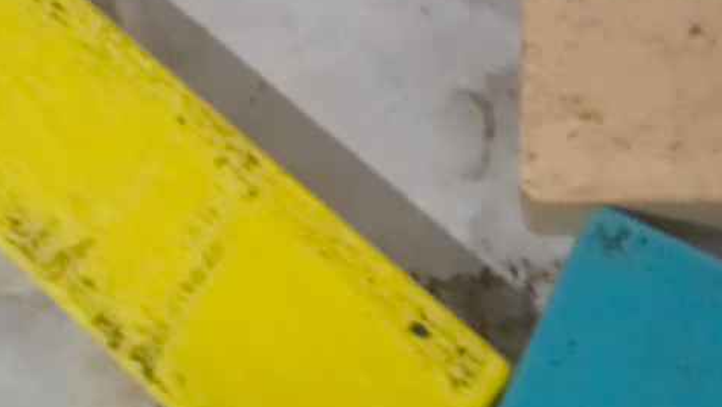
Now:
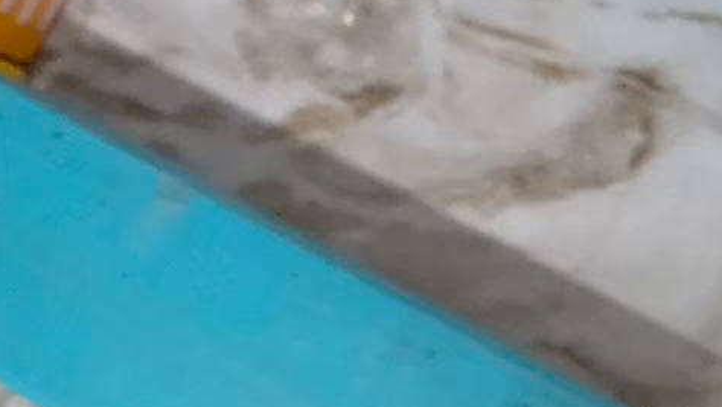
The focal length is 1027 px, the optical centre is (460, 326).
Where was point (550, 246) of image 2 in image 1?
out of view
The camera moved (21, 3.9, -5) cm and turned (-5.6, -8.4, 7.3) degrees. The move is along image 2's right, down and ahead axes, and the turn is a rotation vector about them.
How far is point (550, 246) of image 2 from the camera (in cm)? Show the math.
Match in image 1: out of view, so can't triangulate
Depth by eye ≈ 11.5 cm
